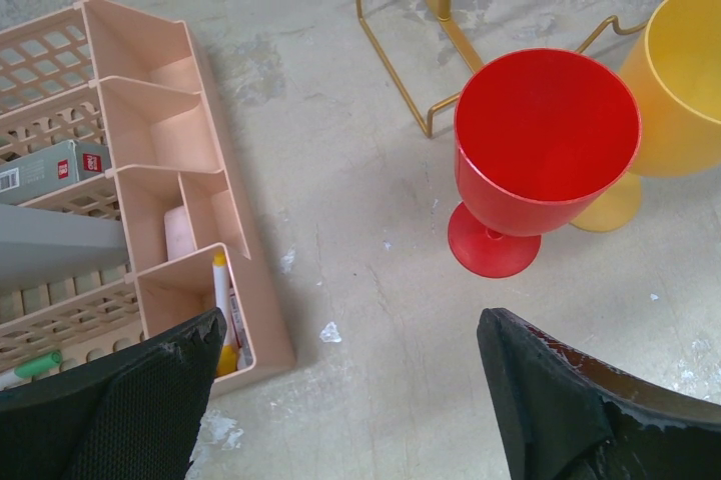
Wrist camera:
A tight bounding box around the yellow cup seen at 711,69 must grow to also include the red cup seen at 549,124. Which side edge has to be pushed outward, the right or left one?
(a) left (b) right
a
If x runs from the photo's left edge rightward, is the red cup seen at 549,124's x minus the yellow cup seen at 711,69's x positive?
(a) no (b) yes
a
